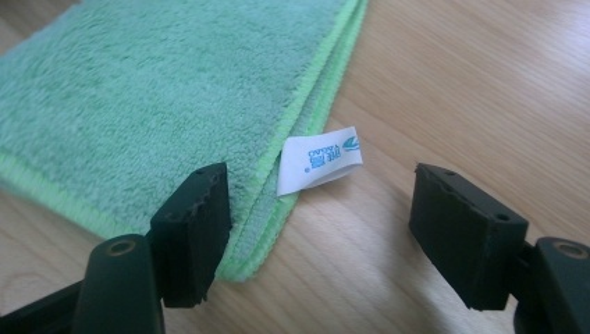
Depth reading at the spot at [194, 25]?
=> 13.9 centimeters.
How far is the spot at [46, 260] to the spot at [123, 198]?
=> 3.6 centimeters.
Estimate depth: the spot at [123, 198].
=> 10.1 centimeters.
If I'm looking through this camera, how far away is the spot at [155, 148]?
=> 10.4 centimeters.
